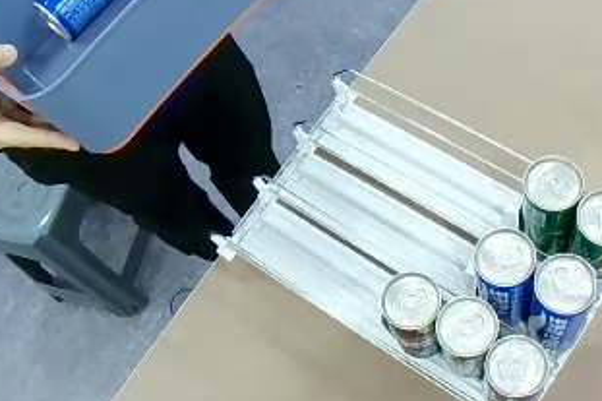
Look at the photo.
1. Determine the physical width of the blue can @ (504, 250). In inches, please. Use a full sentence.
The estimated width of the blue can @ (504, 250) is 1.7 inches.
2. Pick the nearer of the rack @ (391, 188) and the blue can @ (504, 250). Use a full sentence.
Of the rack @ (391, 188) and the blue can @ (504, 250), the one in front from the camera's view is the blue can.
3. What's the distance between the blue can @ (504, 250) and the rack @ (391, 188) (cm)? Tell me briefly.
Straight-line distance, the blue can @ (504, 250) to the rack @ (391, 188): 22.0 centimetres.
